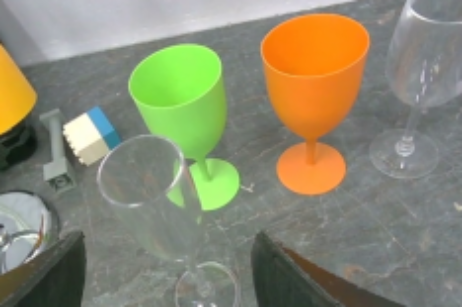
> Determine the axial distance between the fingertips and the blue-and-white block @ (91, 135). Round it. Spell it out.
Thirty-two centimetres
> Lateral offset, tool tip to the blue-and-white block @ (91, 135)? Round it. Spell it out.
Left: eleven centimetres
